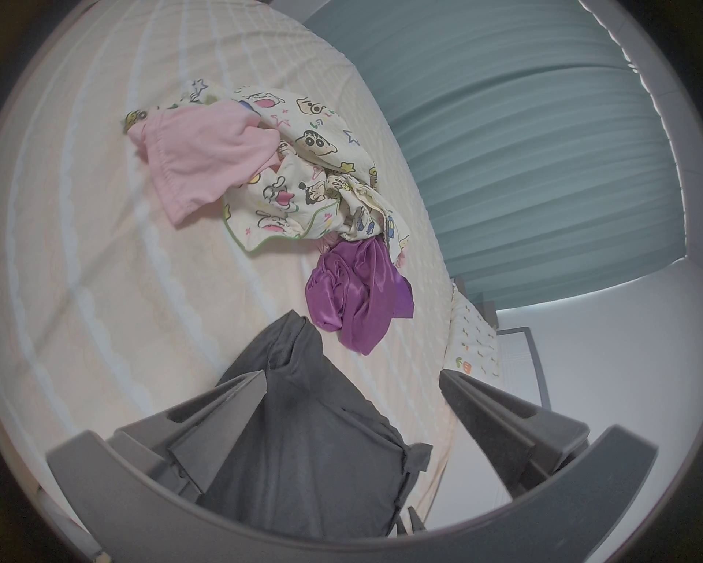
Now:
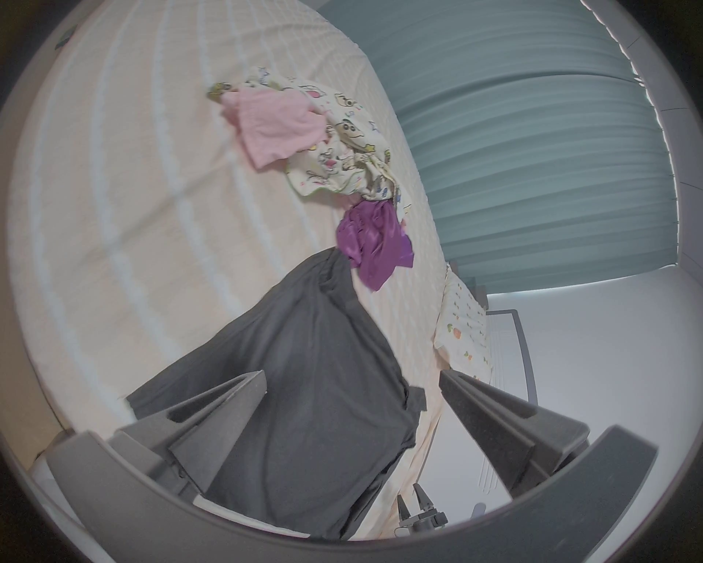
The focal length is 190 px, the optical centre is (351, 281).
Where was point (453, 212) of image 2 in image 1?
[457, 226]
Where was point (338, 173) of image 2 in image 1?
[299, 211]
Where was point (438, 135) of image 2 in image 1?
[437, 144]
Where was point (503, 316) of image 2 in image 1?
[515, 336]
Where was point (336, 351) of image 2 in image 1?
[310, 444]
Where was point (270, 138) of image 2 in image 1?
[188, 176]
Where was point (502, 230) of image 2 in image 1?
[509, 241]
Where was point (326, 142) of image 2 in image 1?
[275, 168]
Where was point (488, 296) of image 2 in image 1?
[497, 312]
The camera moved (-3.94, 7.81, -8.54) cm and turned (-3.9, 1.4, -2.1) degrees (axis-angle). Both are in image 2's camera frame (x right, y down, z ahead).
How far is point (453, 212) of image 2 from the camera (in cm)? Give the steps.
Match in image 1: (457, 226)
Lens distortion: too large to triangulate
Depth: about 130.1 cm
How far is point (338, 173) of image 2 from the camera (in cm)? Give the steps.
Match in image 1: (299, 211)
Lens distortion: too large to triangulate
Depth: about 27.4 cm
